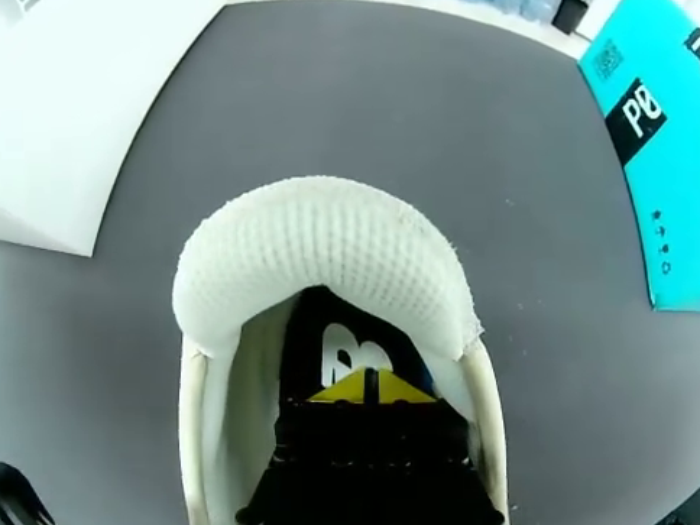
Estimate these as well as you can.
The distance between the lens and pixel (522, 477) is 12 cm.
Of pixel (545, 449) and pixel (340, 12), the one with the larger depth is pixel (340, 12).
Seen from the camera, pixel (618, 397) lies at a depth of 13 cm.
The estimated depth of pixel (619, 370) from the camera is 14 cm.
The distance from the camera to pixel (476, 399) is 7 cm.
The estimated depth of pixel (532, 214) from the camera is 17 cm.
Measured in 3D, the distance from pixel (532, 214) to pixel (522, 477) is 16 cm.
